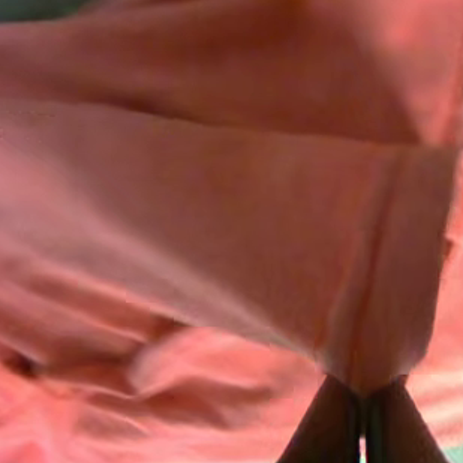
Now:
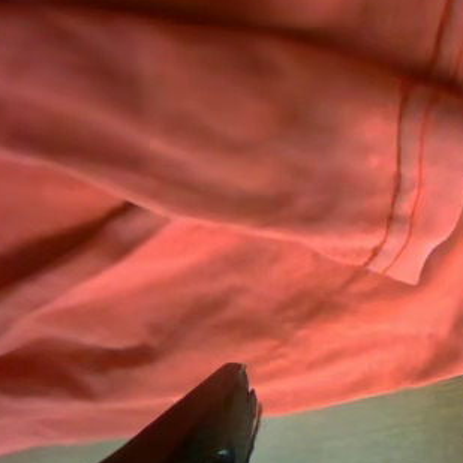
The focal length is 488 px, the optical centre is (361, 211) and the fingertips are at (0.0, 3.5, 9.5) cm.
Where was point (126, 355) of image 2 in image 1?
[251, 394]
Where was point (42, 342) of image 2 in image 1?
[190, 380]
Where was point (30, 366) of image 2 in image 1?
[182, 399]
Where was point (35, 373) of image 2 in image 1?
[185, 405]
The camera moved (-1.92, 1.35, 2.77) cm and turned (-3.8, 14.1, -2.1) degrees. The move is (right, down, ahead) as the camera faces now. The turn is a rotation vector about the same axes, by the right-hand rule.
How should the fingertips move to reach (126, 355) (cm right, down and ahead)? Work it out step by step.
Match in image 1: (251, 394)
Lens distortion: small, but the shift is too small to rely on once the turn is undone
Depth ~ 21.2 cm
Right of the camera ~ -10.3 cm
Down from the camera ~ 6.4 cm
From the fingertips = (right, down, depth) - fingertips = (-10.3, 6.4, 21.2) - (0.0, 3.5, 9.5) = (-10.3, 2.9, 11.7) cm
Between the fingers? no
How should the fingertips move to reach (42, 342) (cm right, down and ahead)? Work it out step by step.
Match in image 1: (190, 380)
Lens distortion: small, but the shift is too small to rely on once the turn is undone
Depth ~ 21.7 cm
Right of the camera ~ -14.4 cm
Down from the camera ~ 5.9 cm
From the fingertips = (right, down, depth) - fingertips = (-14.4, 5.9, 21.7) - (0.0, 3.5, 9.5) = (-14.4, 2.4, 12.2) cm
Between the fingers? no
